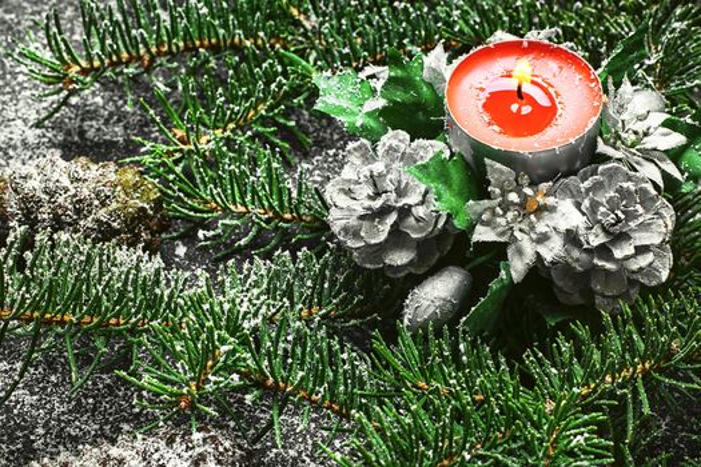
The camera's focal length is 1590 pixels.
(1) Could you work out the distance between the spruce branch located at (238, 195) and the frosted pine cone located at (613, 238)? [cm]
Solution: 10.5
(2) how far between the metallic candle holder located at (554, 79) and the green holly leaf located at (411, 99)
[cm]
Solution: 3.7
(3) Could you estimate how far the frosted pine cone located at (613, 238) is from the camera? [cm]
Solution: 38.9
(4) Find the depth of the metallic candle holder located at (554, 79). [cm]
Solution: 41.1
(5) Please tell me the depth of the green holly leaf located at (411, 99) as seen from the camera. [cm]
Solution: 41.7
